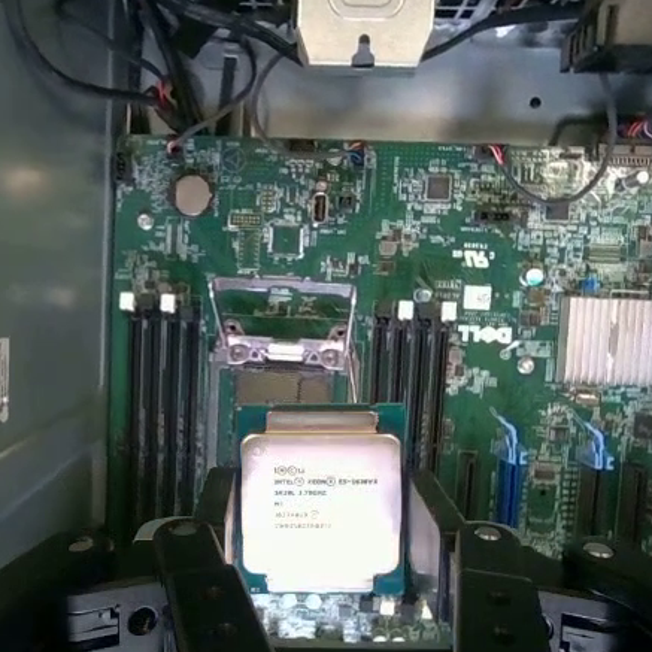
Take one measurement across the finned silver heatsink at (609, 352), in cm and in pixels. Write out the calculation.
Real size ≈ 4.1 cm
Edges: (608, 384), (612, 299)
Apparent size = √((612 - 608)² + (384 - 299)²) = 85 px
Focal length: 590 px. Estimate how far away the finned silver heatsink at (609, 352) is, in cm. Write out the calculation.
Distance = focal length × real size / apparent size = 590 × 4.1 / 85 = 28.5 cm
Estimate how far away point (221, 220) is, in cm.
29.7
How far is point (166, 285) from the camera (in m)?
0.301
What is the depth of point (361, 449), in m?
0.141
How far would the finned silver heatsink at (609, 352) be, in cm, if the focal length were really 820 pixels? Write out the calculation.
Distance = focal length × real size / apparent size = 820 × 4.1 / 85 = 39.6 cm
